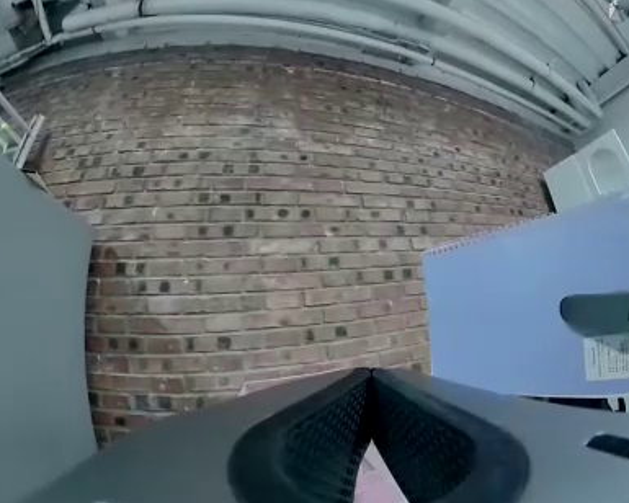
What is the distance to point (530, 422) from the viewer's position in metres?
0.045

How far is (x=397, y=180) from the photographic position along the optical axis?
3.222 ft

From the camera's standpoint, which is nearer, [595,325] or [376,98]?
[595,325]

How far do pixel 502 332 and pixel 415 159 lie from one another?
102.9 centimetres

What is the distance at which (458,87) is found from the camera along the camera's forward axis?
1.279m

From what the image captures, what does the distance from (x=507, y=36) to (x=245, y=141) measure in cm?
194.8

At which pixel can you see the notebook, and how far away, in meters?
[543,312], 0.162 meters

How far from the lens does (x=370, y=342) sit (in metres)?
0.790

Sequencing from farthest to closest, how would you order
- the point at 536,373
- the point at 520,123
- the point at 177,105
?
the point at 520,123 → the point at 177,105 → the point at 536,373

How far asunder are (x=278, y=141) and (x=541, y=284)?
98.1 centimetres

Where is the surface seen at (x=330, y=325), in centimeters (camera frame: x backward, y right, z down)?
(-79.1, 4.8, 24.3)

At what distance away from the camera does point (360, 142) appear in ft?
3.305

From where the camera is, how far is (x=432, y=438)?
6.1 cm

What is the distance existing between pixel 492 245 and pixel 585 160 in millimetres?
1577

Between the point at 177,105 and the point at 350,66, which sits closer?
the point at 177,105

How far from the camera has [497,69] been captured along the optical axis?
1.029 metres

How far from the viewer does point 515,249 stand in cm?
19.0

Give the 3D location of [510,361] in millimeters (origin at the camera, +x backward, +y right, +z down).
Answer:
(-182, 187, 114)
